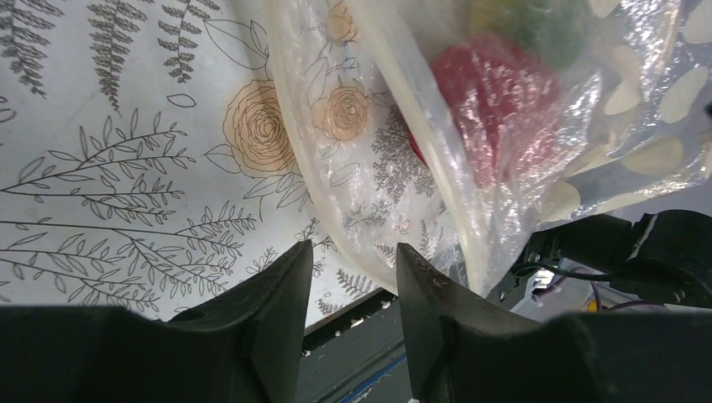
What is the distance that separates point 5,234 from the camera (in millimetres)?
105

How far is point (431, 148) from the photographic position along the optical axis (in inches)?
5.43

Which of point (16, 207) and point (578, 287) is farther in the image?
point (578, 287)

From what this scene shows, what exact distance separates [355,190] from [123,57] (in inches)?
4.60

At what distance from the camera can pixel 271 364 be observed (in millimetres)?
78

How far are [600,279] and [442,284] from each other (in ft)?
1.18

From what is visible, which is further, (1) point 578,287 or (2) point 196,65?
(1) point 578,287

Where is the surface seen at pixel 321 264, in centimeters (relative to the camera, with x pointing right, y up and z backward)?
(-2.0, -3.2, -19.5)

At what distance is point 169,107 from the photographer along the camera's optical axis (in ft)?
0.40

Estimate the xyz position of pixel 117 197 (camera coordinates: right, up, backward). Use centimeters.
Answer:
(-8.1, 0.3, -12.1)

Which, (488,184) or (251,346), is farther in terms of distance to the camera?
(488,184)

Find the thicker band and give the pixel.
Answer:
(420, 143)

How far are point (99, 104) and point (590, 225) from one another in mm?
436

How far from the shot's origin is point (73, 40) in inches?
4.00

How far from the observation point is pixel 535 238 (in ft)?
1.23

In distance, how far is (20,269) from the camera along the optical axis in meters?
0.11

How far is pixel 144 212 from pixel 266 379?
0.283 ft

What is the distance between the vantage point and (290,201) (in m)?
0.17
